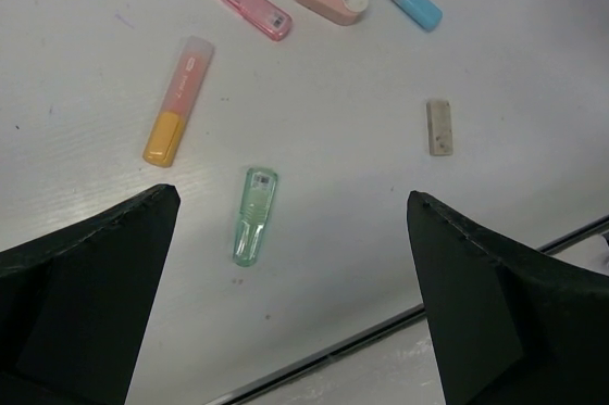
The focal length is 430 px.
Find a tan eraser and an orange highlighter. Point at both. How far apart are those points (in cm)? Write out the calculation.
Tan eraser: pixel (439, 126), depth: about 41.9 cm
Orange highlighter: pixel (178, 100), depth: about 36.3 cm
Difference across the image: about 24.0 cm
Depth difference = 41.9 - 36.3 = 5.6 cm
Total distance = sqrt(difference across the image^2 + depth difference^2) = sqrt(24.0^2 + 5.6^2) = 24.6 cm
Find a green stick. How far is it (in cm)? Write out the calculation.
Position in the image: (255, 230)
Edge pixels: (242, 266), (264, 168)
Apparent span = sqrt((264 - 242)^2 + (266 - 168)^2) = 100 px
Real span: about 8.6 cm
Depth = focal length * real span / apparent span = 430 * 8.6 / 100 = 37.0 cm
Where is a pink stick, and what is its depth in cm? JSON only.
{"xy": [249, 5], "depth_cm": 38.9}
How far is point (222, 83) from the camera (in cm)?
38.5
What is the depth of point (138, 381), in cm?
33.8
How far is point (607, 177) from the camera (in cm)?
46.2
